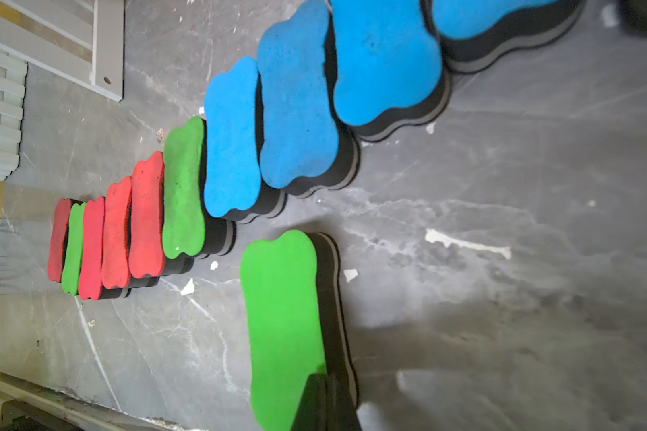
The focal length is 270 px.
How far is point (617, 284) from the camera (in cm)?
7.4
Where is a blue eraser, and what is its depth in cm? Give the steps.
Position in the image: (391, 90)
Edge pixels: (337, 67), (442, 59)
Size in pixels = √((442 − 337)² + (67 − 59)²) = 105 px
Physical size ≈ 3.7 cm
Depth = focal length × physical size / size in pixels = 270 × 3.7 / 105 = 9.5 cm
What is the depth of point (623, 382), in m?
0.07
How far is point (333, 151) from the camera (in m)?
0.10
